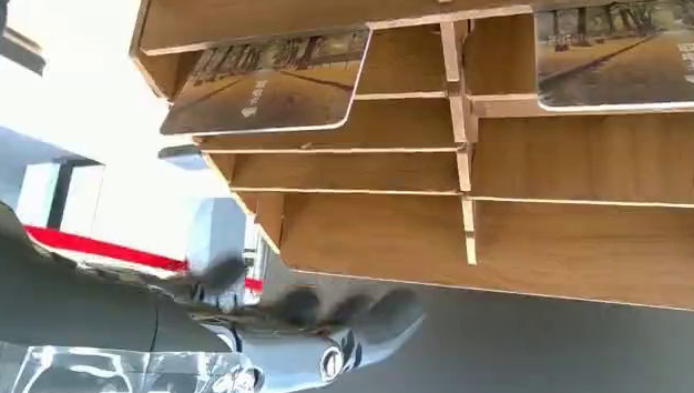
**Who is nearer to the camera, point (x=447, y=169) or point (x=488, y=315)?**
Point (x=447, y=169).

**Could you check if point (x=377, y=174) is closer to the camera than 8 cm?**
No.

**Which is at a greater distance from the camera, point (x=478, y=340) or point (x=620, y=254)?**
Point (x=478, y=340).

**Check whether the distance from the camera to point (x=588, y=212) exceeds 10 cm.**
Yes.

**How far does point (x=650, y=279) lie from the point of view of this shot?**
Around 19.0 cm.

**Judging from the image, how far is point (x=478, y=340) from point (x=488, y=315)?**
Around 1.4 cm.

